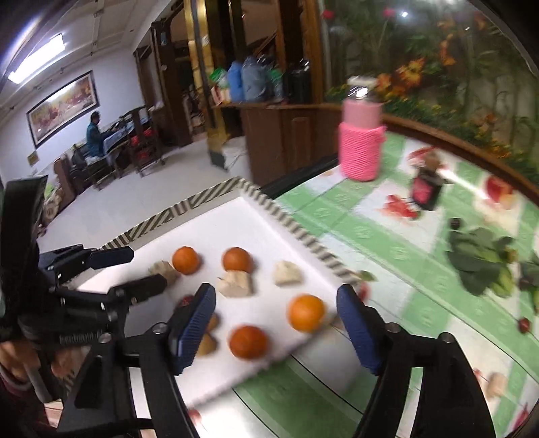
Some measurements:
Suppose the fingers open to 2.3 in. Is the orange near <237, 259> narrow enough to slip between them? Return JSON.
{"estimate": true}
Assuming the chunk stays put, should the tray near <282, 219> be carried down or up in the picture to reach it? Return JSON.
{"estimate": "down"}
